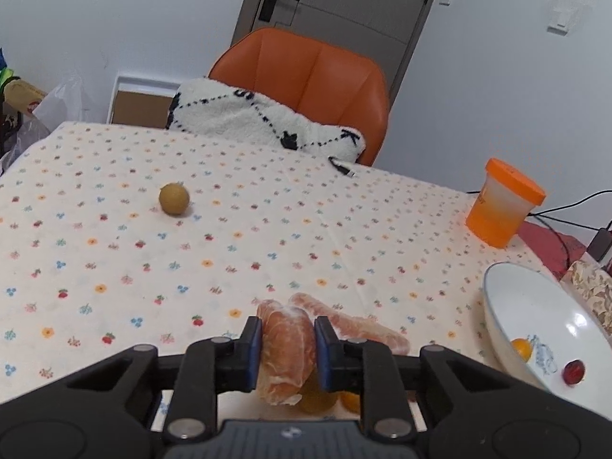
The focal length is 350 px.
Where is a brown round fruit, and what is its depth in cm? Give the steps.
Location: (174, 198)
Endpoints: (174, 182), (174, 217)
Size in pixels = 217 − 182 = 35 px
True size ≈ 2.9 cm
Depth = focal length × true size ÷ size in pixels = 350 × 2.9 ÷ 35 = 29.0 cm
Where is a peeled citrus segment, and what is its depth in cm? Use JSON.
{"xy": [287, 351], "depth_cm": 12.5}
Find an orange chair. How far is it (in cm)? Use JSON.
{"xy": [318, 76], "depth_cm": 87.4}
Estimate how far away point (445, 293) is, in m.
0.314
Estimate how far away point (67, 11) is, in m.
1.087
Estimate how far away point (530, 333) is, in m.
0.293
